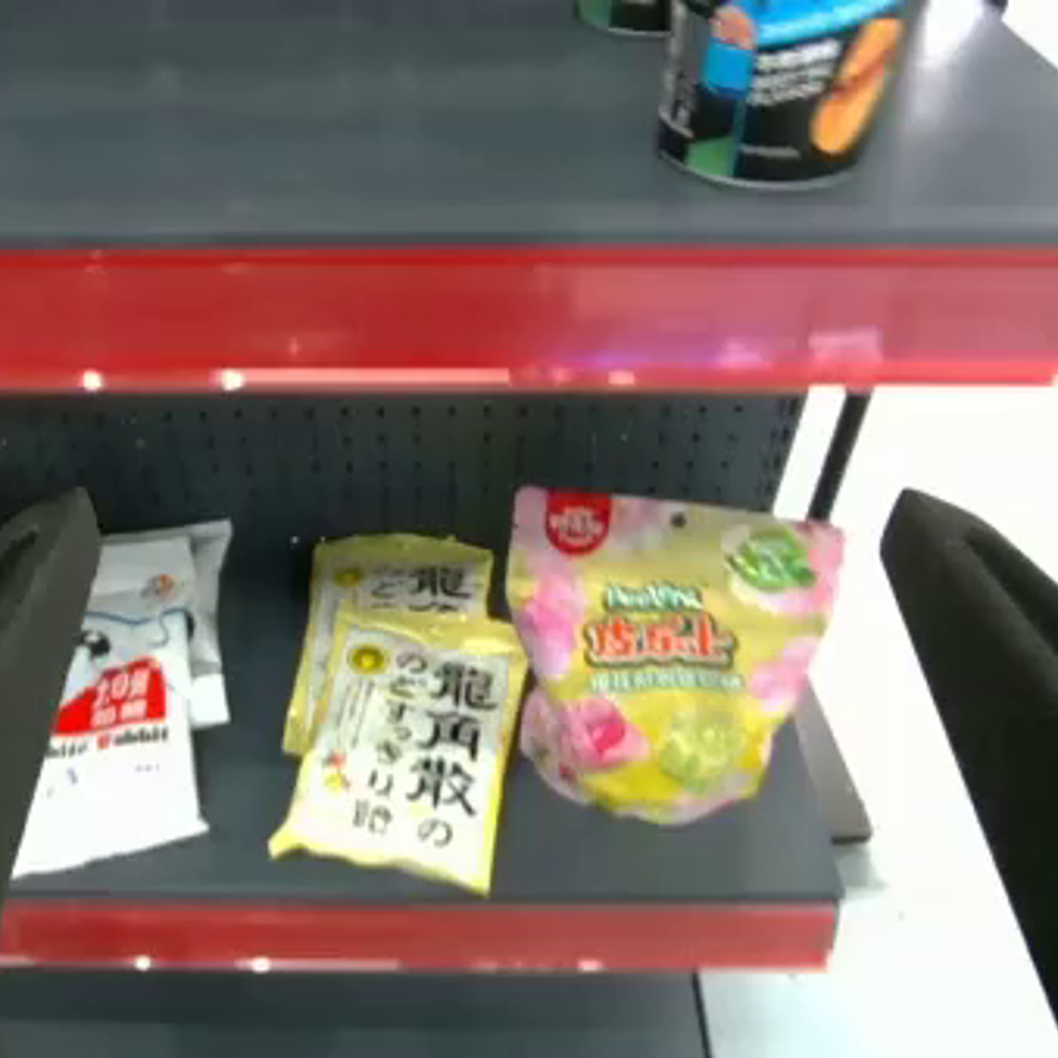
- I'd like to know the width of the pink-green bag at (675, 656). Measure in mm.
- It measures about 157 millimetres.
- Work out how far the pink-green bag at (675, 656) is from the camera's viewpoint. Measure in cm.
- It's 56.4 centimetres away.
